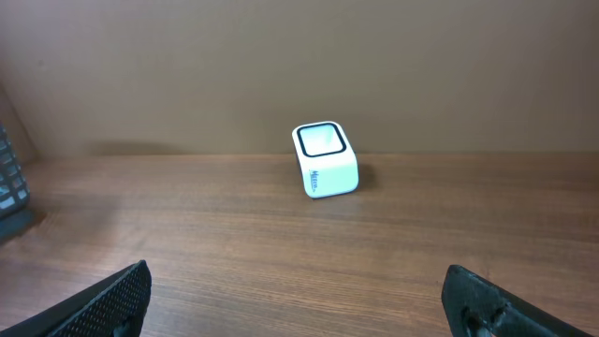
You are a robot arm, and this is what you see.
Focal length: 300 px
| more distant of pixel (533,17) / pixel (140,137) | Pixel (140,137). |
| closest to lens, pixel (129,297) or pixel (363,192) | Pixel (129,297). |
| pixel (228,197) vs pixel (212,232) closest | Pixel (212,232). |
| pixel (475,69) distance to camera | 0.50 meters. |
